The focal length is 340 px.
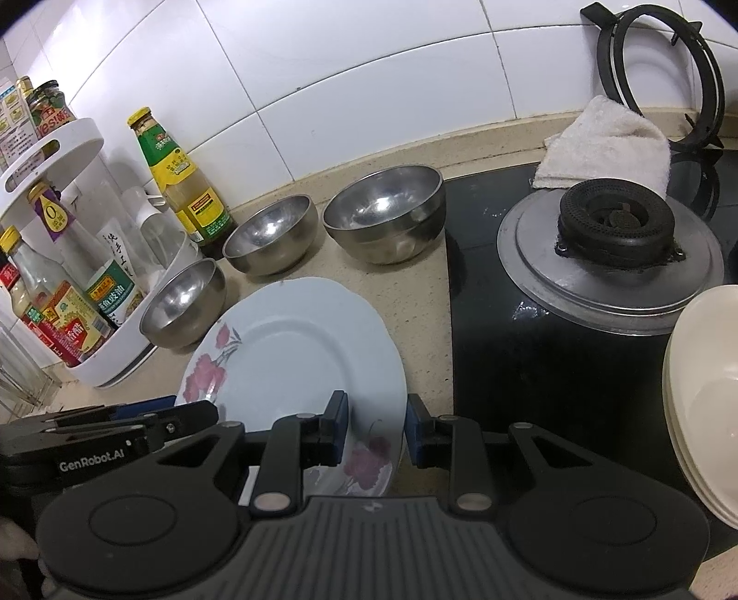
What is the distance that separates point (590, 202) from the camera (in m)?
0.218

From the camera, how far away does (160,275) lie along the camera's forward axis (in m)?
0.419

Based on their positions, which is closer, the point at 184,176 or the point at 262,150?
the point at 184,176

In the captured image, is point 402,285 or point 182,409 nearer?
point 182,409

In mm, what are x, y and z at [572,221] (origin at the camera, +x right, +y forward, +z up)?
(145, 212, 72)

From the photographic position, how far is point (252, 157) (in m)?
0.449

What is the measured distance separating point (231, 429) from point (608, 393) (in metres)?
0.180

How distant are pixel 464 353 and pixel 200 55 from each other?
0.502 metres

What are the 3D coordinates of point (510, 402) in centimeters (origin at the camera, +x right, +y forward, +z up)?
(7.6, 17.6, -4.4)

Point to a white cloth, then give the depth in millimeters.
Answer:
(604, 143), 275 millimeters

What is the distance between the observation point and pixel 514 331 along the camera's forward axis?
206 millimetres

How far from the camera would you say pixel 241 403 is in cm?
19.3

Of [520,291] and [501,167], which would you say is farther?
[501,167]

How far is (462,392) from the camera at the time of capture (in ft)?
0.636

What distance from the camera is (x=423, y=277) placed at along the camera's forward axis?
0.285m

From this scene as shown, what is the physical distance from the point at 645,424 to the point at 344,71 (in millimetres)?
467

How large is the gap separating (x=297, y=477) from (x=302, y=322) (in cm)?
12.9

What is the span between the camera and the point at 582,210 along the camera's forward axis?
21.4cm
